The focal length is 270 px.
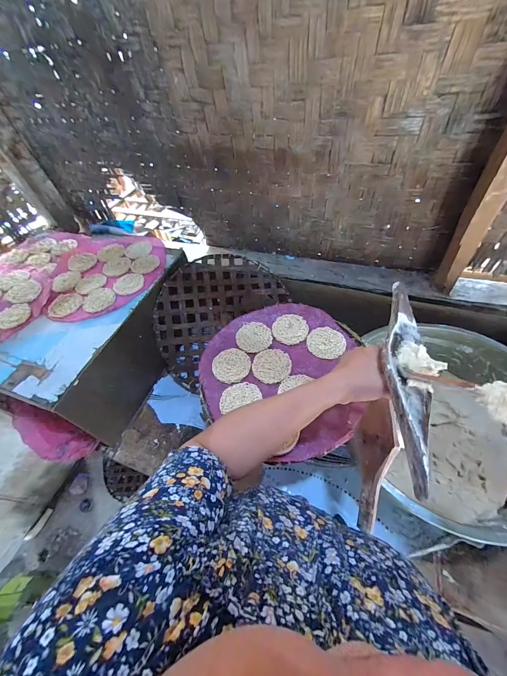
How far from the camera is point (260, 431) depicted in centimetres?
34.9

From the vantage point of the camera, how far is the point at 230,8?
52.5cm

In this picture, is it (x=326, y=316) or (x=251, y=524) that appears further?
(x=326, y=316)

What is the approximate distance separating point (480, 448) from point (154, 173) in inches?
46.30

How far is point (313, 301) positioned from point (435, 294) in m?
0.342

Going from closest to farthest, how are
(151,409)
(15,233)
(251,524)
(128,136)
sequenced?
(251,524) → (151,409) → (128,136) → (15,233)

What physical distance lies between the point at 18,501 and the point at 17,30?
5.315 feet

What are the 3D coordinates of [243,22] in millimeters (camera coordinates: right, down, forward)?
(-20, -620, 535)

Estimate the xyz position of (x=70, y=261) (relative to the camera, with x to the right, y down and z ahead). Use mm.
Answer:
(-537, -225, 799)

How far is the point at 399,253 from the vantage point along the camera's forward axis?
82.2cm

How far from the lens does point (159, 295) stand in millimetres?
726

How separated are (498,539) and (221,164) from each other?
0.998m

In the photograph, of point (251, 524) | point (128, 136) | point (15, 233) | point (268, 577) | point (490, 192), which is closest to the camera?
point (268, 577)

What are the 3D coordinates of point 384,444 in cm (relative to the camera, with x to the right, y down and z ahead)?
(17.1, 14.0, 35.7)

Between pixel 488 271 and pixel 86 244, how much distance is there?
122.6 centimetres

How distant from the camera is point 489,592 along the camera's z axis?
0.466 m

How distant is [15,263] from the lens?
825 mm

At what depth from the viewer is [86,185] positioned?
1.040 metres

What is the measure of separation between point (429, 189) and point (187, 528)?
0.829 metres

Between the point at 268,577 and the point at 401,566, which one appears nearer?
the point at 268,577

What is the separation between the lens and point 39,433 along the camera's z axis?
30.50 inches

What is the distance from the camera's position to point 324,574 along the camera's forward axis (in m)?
0.244

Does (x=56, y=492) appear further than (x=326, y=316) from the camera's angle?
Yes
